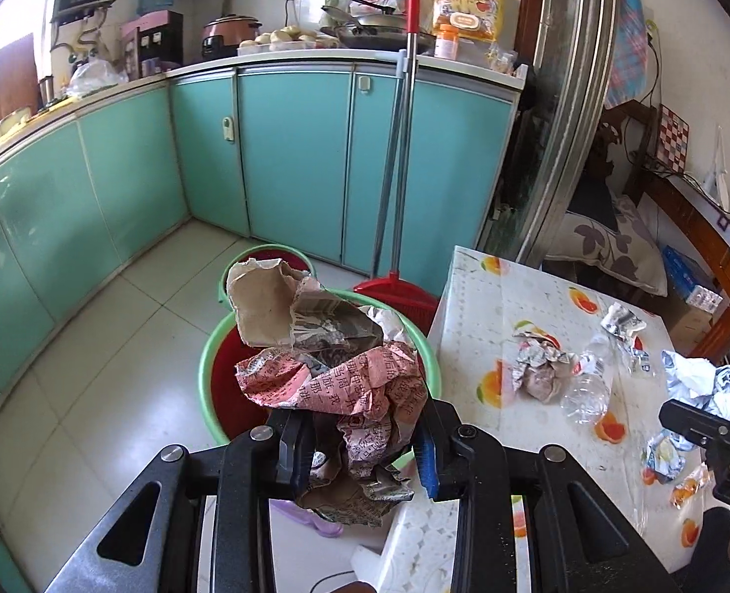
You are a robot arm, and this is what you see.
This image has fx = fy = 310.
nearer to lens (point (x=368, y=425) / point (x=345, y=194)) ... Point (x=368, y=425).
closer one (point (x=198, y=97), point (x=325, y=509)) ... Point (x=325, y=509).
point (x=594, y=130) rearward offset from point (x=289, y=484) ... 0.280 m.
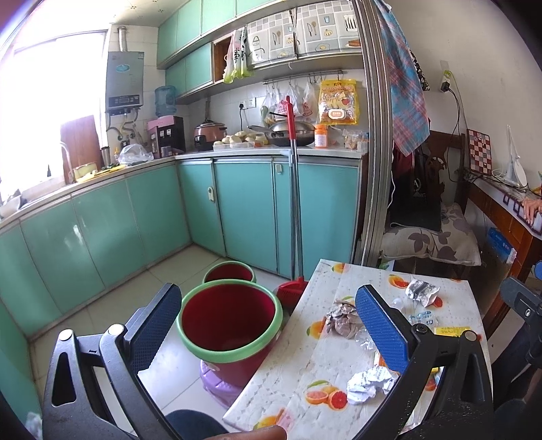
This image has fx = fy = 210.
nearer to lens (point (x=263, y=118) / point (x=266, y=141)) ... Point (x=266, y=141).
closer one (point (x=333, y=195), point (x=317, y=95)) ... Point (x=333, y=195).
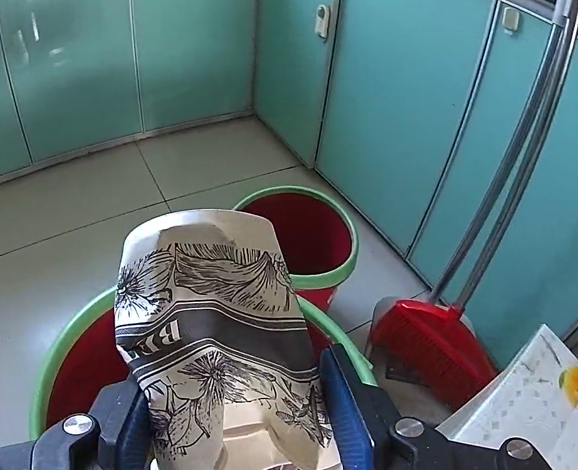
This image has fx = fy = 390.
nearer to lens (point (x=350, y=124) / point (x=25, y=467)) ... Point (x=25, y=467).
closer one (point (x=239, y=364), point (x=222, y=129)) ... Point (x=239, y=364).
